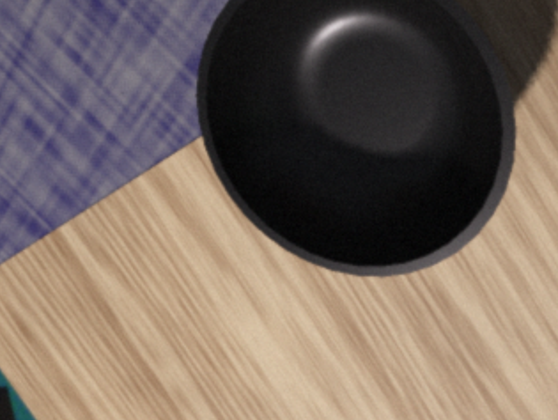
How far apart, point to point, are the bowl at pixel (356,114) and point (57,266)? -> 0.147 meters.
How far apart, point to point, are point (71,73) and point (551,275)? -> 0.166 meters.
How far apart, point to point, are point (39,39) and point (206,369)? -> 0.131 meters.
How far apart, point to point, are point (107,270) and point (401,186)? -> 0.128 meters.
What is the depth value of point (107,270)? -> 0.288 meters.
What depth would a depth sensor at the camera report for the bowl at pixel (356,114)? -> 0.211 meters.
Is point (551,275) nearer the camera than point (57,266) is? -> Yes.
